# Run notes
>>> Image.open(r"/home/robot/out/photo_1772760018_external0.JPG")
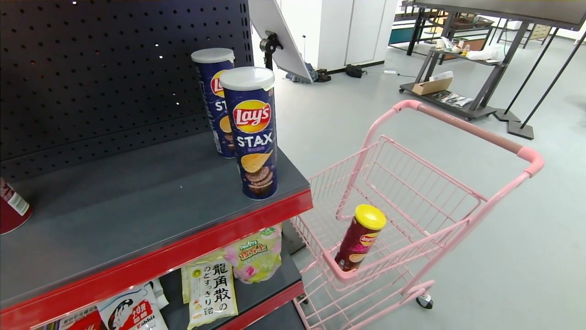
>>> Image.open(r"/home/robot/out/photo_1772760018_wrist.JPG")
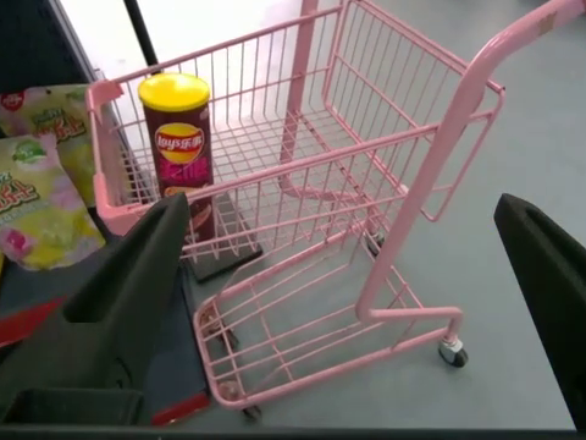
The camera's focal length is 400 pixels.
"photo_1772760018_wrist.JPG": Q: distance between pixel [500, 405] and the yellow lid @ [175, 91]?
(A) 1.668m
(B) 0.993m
B
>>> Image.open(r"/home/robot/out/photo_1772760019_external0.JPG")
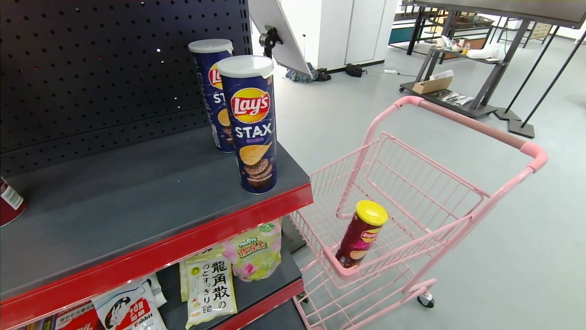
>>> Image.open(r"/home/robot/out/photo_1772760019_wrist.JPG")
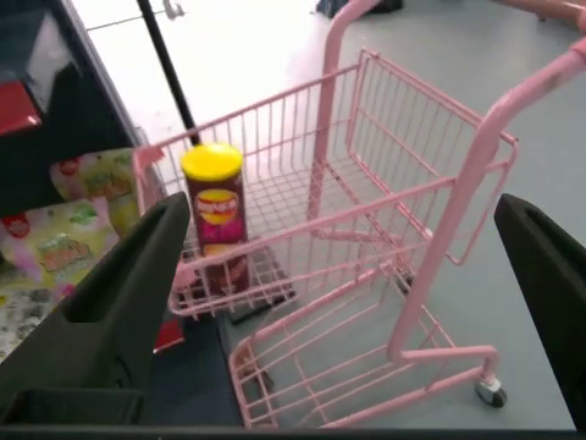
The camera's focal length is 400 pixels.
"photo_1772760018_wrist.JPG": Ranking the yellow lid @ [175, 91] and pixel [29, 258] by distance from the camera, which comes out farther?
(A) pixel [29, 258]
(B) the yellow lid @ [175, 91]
A
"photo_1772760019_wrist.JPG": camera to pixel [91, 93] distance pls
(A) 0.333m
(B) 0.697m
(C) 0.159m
B
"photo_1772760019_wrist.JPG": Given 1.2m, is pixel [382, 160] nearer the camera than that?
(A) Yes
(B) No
B
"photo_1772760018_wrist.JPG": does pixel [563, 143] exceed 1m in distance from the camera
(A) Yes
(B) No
A
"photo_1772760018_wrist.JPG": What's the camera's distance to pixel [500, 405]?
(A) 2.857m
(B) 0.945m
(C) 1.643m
B
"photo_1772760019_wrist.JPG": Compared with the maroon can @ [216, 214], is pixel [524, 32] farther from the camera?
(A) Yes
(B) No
A
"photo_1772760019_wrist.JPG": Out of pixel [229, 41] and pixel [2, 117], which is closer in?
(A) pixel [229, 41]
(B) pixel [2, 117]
B
